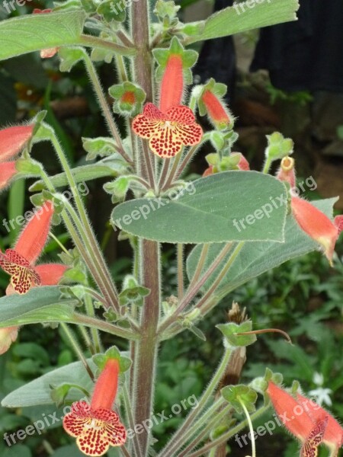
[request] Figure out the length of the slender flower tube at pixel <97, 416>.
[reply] I'd guess 4.0 cm.
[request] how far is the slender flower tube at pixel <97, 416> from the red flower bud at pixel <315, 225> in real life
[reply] 11.8 cm or so.
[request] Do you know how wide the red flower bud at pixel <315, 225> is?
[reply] I'd estimate 1.1 cm.
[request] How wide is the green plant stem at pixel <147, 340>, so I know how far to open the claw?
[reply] Roughly 0.7 cm.
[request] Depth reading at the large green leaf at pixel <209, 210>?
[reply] 37.9 cm.
